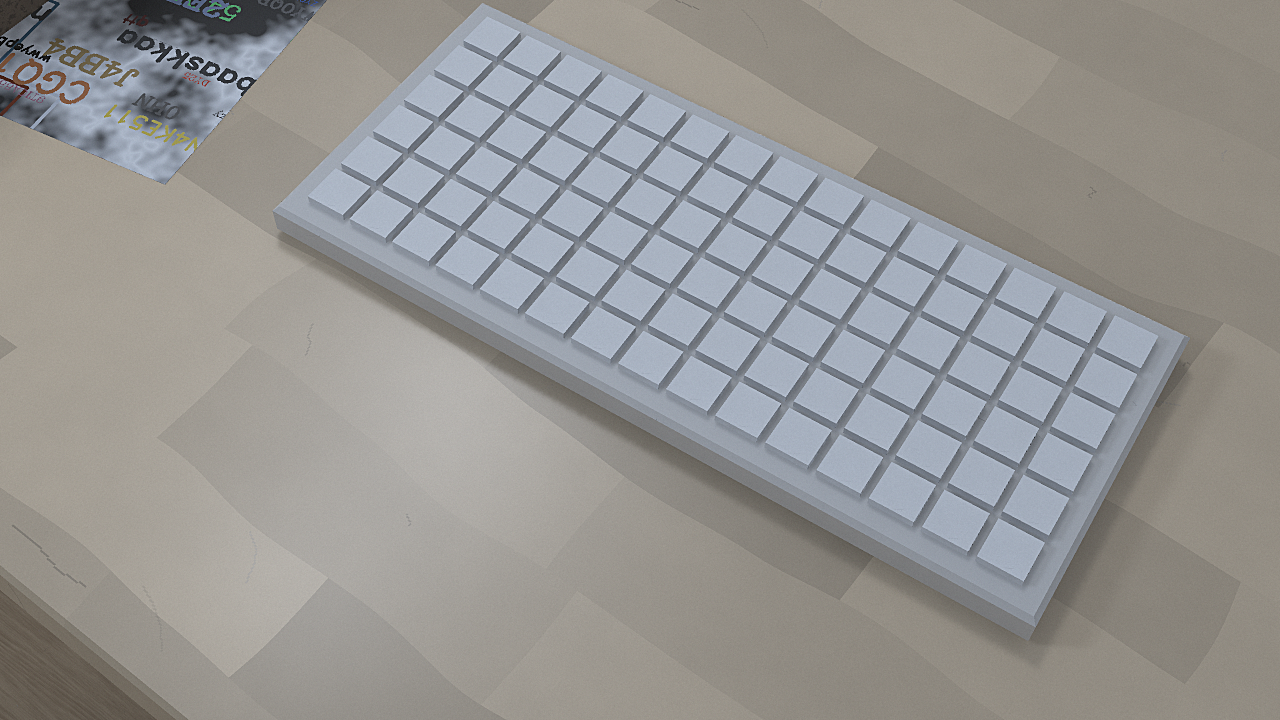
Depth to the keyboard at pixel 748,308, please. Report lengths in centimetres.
54.3 cm
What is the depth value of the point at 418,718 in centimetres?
47.5 cm
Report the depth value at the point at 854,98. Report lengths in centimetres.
62.4 cm
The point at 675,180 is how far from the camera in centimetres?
57.5 cm
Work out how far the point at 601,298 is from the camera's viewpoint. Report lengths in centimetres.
54.8 cm
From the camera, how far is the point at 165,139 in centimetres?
60.4 cm
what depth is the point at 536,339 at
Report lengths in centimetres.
53.7 cm
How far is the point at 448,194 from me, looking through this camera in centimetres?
56.9 cm
